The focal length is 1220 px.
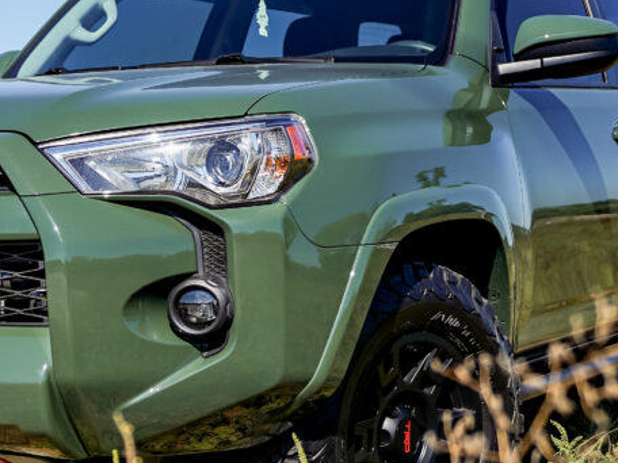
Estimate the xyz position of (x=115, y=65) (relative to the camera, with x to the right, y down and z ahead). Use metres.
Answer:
(-0.66, -0.56, 4.11)

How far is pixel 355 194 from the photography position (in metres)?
2.94

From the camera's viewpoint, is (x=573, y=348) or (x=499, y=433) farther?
(x=573, y=348)

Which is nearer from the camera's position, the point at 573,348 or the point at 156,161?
the point at 156,161

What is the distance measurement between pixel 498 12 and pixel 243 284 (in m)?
1.76

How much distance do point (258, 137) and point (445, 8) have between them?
51.9 inches

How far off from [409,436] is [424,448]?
72mm

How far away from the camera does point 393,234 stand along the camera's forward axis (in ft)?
10.0

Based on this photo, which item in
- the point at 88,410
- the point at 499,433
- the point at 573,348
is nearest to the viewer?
the point at 88,410

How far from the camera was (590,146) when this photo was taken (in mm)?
4263

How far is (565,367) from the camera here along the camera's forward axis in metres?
4.30

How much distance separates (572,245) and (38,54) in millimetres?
2022

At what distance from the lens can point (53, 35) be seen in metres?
4.53

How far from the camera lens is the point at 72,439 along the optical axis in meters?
2.72

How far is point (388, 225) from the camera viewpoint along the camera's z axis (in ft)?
9.92

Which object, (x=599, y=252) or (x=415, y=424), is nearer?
(x=415, y=424)

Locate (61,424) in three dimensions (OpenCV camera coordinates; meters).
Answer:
(-0.55, 0.43, 2.69)

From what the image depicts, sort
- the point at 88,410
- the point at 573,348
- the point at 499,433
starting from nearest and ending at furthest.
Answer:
1. the point at 88,410
2. the point at 499,433
3. the point at 573,348

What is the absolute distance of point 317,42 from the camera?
3.90 m

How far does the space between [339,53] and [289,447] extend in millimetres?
1366

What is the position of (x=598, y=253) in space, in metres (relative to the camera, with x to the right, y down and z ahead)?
(1.01, 0.08, 4.31)

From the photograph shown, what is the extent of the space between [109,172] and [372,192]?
0.66m

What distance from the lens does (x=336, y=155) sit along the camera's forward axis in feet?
9.55
